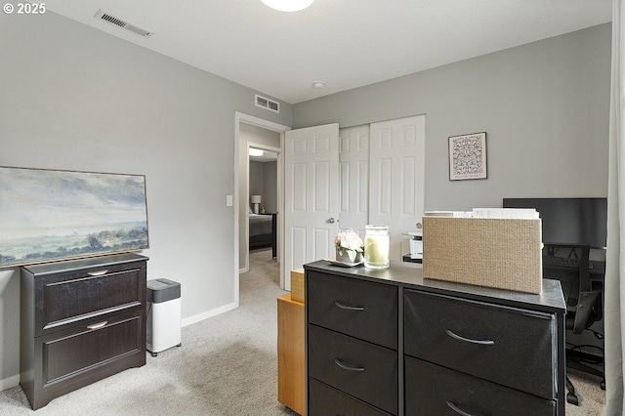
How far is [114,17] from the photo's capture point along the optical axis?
7.65 feet

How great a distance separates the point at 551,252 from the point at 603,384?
0.89 metres

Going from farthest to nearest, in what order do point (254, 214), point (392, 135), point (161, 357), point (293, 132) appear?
1. point (254, 214)
2. point (293, 132)
3. point (392, 135)
4. point (161, 357)

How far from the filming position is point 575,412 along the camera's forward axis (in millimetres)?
1845

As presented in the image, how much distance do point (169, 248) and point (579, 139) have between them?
3616 mm

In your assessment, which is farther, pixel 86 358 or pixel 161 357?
pixel 161 357

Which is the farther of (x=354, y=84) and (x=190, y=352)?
(x=354, y=84)

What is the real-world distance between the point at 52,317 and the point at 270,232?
5803 millimetres

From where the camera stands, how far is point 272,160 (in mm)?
9570

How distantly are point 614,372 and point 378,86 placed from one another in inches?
122

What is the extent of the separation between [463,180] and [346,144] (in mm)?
1468

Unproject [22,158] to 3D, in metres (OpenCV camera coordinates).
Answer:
(-1.95, -0.33, 2.13)

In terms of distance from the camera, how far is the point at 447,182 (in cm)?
317

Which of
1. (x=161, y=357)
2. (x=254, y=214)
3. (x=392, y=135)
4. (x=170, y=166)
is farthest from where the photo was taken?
(x=254, y=214)

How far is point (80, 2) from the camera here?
2.17 metres

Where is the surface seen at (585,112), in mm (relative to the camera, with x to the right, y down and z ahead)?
(2140, -746, 2482)

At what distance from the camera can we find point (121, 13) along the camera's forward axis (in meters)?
2.28

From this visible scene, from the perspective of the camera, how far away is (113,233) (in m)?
2.51

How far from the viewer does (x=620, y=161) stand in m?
1.49

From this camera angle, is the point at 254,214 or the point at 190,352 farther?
the point at 254,214

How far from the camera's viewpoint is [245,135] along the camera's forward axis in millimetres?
5188

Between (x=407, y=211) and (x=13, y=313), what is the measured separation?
3357mm

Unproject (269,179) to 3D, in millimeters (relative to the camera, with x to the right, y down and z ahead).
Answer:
(-1338, -887, 9750)
